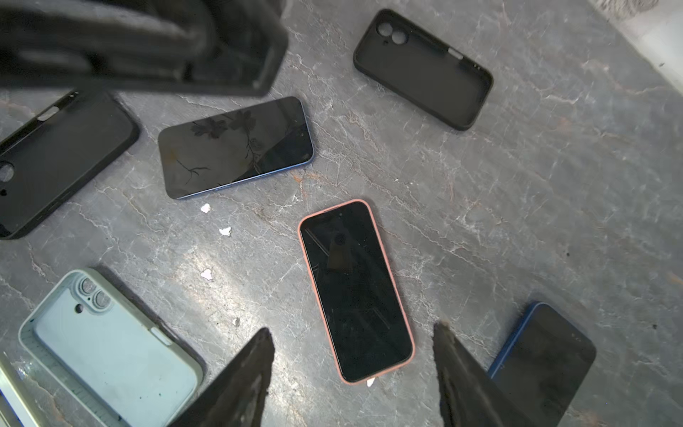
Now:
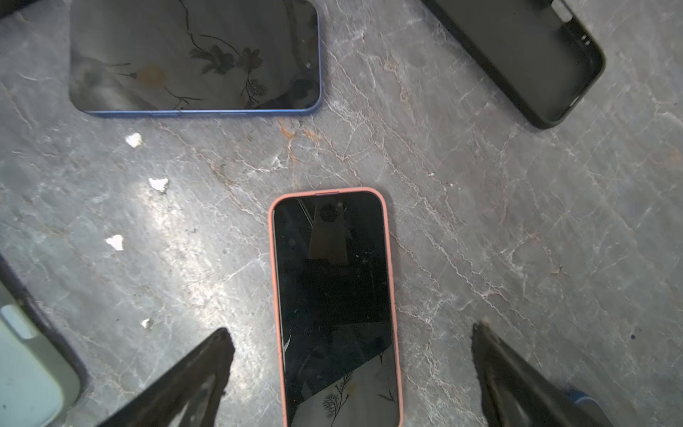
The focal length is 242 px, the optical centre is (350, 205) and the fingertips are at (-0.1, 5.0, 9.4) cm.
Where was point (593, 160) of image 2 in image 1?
[505, 141]
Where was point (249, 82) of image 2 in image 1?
[268, 153]
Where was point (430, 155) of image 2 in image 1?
[392, 167]
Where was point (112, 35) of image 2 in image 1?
[186, 150]
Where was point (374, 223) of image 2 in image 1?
[365, 221]
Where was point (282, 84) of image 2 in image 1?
[288, 149]
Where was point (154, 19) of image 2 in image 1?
[208, 134]
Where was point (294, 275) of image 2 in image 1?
[321, 268]
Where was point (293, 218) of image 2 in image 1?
[313, 231]
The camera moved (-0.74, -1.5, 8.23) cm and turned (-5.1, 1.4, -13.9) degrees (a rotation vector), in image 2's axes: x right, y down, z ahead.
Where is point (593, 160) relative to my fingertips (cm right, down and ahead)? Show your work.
Match in image 1: (505, 141)
Lens distortion: small
Without the rotation = (505, 141) rotated by (5.1, -1.4, 13.9) degrees = (513, 158)
Shift in x = 513 - 593 = -80 px
Pixels from centre = 513 - 350 = 163 px
Depth = (focal length × move right - pixels from centre × move ahead) / shift = (242 × (-0.74) - 163 × 8.23) / (-80) = (-179.08 - 1341.49) / (-80) = -1520.57 / (-80) = 19.0 cm
Right of the camera ≈ 19.1 cm
Down from the camera ≈ -3.3 cm
From the fingertips = (right, down, depth) - fingertips = (19.1, -3.3, 19.0) - (-0.1, 5.0, 9.4) = (19.2, -8.3, 9.6) cm
Is that point where the fingertips would close? no
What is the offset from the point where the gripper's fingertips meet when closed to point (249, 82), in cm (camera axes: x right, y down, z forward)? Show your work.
Match in image 1: (268, 153)
Lens distortion: small
Without the rotation = (268, 153) rotated by (5.1, -1.4, 13.9) degrees = (277, 110)
Shift in x = 277 - 249 = 28 px
Pixels from centre = 277 - 350 = -73 px
Depth = (focal length × move right - pixels from centre × move ahead) / shift = (242 × (-0.74) - (-73) × 8.23) / 28 = (-179.08 - (-600.79)) / 28 = 421.71 / 28 = 15.1 cm
Right of the camera ≈ -6.4 cm
Down from the camera ≈ -7.2 cm
From the fingertips = (right, down, depth) - fingertips = (-6.4, -7.2, 15.1) - (-0.1, 5.0, 9.4) = (-6.3, -12.2, 5.7) cm
Is that point where the fingertips would close? no
